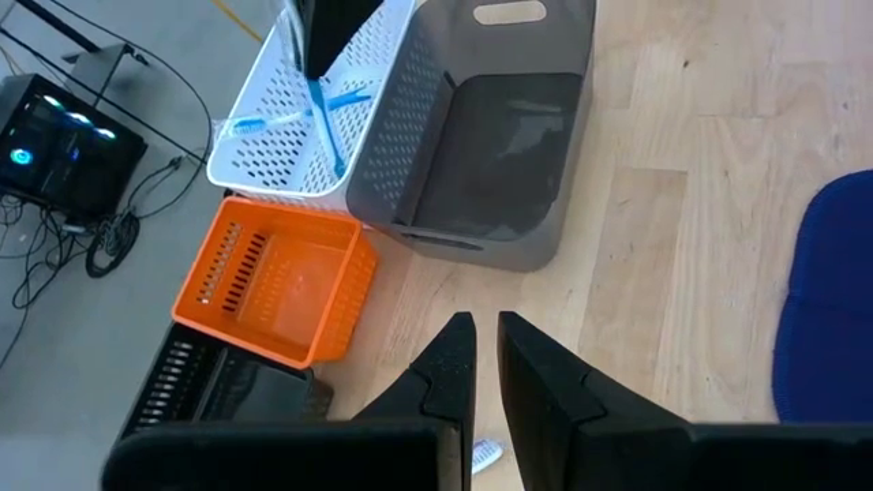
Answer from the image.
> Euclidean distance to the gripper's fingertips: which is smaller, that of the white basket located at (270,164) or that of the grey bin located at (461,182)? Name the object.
grey bin
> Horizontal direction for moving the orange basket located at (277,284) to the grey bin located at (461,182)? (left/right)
right
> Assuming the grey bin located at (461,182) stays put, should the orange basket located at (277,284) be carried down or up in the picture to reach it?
up
